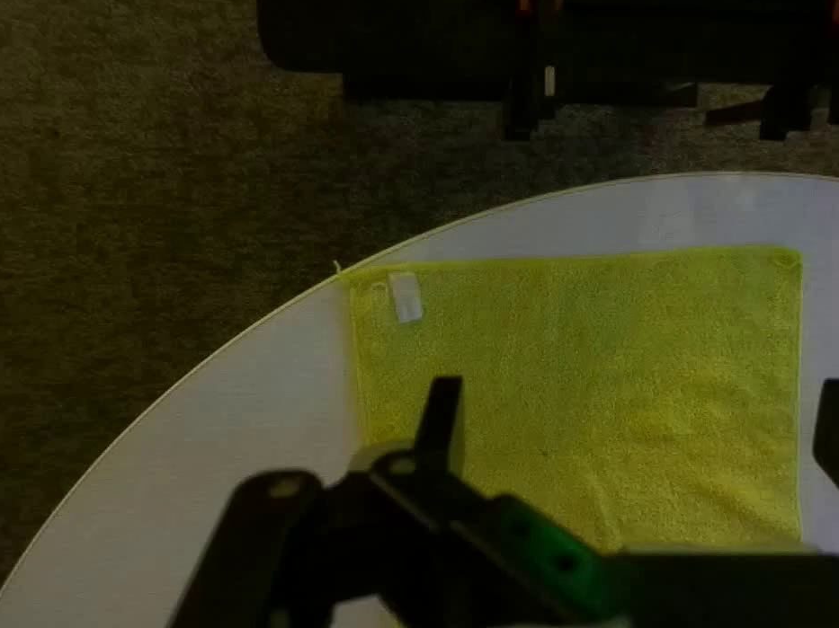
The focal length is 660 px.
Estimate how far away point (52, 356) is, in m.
1.20
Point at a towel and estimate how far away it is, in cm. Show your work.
Location: (620, 352)
Opposite edges: (361, 413), (797, 393)
Apparent size = √((797 − 361)² + (413 − 393)²) = 436 px
True size ≈ 36.1 cm
Depth = focal length × true size ÷ apparent size = 660 × 36.1 ÷ 436 = 54.6 cm
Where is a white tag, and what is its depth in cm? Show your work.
Location: (405, 285)
Opposite edges: (401, 273), (412, 319)
Apparent size = √((412 − 401)² + (319 − 273)²) = 47 px
True size ≈ 3.7 cm
Depth = focal length × true size ÷ apparent size = 660 × 3.7 ÷ 47 = 52.0 cm
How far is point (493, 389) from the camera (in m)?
0.52
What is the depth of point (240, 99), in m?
1.15
